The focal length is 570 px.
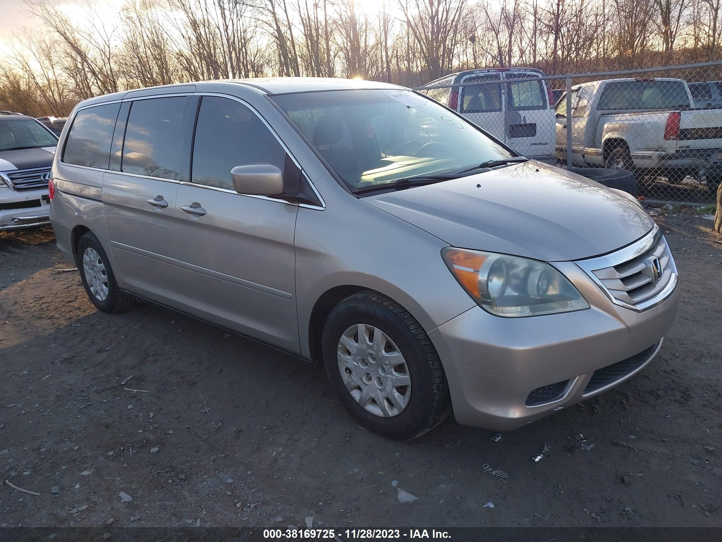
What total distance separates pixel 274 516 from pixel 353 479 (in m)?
0.42

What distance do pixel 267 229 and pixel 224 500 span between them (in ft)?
4.66

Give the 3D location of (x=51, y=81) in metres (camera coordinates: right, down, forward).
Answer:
(-14.92, -9.13, 27.47)

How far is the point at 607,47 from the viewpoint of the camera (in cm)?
1606

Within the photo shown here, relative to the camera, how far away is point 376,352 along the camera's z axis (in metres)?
2.84

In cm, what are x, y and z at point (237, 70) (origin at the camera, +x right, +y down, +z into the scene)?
(-393, -636, 1809)

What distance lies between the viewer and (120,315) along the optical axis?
5199 mm

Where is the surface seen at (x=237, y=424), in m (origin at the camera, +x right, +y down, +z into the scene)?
(-0.72, 0.89, 3.33)

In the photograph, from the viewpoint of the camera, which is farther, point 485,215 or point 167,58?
point 167,58

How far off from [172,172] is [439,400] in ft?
7.91

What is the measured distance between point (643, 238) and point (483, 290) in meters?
1.02

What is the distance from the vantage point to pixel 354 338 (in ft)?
9.67

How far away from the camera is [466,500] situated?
8.41ft

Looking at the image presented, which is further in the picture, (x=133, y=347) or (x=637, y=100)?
(x=637, y=100)

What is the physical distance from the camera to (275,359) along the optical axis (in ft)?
13.5

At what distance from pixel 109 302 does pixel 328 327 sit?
2888 millimetres

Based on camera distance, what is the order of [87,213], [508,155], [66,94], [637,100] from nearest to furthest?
[508,155] → [87,213] → [637,100] → [66,94]

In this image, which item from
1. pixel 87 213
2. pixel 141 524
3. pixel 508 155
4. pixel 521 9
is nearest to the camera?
pixel 141 524

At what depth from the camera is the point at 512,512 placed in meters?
2.47

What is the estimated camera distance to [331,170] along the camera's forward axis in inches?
122

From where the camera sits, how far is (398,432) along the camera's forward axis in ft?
9.51

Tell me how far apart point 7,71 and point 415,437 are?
32721 millimetres

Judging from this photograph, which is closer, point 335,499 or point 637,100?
point 335,499
